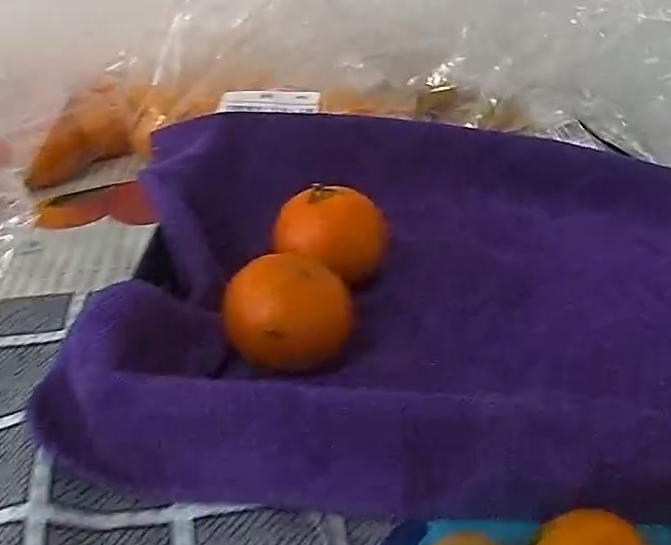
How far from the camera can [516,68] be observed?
14.96 inches

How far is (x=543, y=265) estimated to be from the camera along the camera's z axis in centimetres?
27.1

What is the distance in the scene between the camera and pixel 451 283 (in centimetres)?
25.1

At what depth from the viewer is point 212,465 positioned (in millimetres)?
155

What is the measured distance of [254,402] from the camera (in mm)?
149

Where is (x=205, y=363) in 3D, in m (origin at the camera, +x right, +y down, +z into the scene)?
(-0.041, 0.027, 0.194)

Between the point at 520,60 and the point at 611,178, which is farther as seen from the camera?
the point at 520,60

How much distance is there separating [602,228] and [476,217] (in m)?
0.07

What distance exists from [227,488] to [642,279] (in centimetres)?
21.4

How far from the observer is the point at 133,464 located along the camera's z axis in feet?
0.52

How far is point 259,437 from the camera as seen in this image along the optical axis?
0.496 ft

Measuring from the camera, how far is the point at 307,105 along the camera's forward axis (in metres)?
0.34

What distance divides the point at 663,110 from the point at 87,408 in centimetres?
40.9

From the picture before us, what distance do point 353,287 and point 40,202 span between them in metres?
0.19

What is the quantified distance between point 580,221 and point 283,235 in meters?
0.17

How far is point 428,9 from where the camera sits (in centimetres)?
38.6

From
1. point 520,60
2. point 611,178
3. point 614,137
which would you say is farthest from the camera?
point 520,60

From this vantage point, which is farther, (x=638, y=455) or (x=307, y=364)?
(x=307, y=364)

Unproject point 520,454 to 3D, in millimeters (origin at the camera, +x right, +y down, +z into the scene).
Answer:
(48, 45, 151)

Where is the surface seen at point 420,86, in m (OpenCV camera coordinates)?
(0.050, -0.120, 0.386)

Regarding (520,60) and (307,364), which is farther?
(520,60)

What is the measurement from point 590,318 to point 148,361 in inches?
6.68

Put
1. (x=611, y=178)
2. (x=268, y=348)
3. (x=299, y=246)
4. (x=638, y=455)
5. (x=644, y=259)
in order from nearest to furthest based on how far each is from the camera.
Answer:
(x=638, y=455) < (x=268, y=348) < (x=299, y=246) < (x=644, y=259) < (x=611, y=178)
